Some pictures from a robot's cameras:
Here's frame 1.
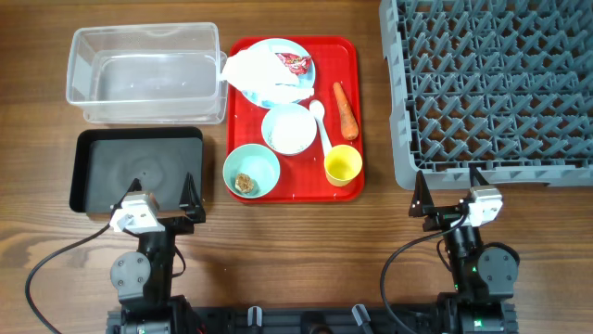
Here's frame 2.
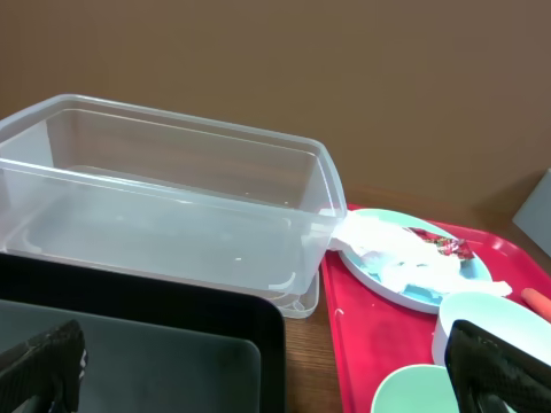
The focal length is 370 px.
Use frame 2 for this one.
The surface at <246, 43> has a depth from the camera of 53.5 centimeters.
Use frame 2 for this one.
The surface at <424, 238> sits 44.8 centimeters from the camera.
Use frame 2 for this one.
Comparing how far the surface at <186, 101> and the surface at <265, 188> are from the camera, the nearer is the surface at <265, 188>.
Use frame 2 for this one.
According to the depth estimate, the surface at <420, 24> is 51.6 centimeters from the camera.
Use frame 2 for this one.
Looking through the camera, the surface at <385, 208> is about 57.1 centimeters away.
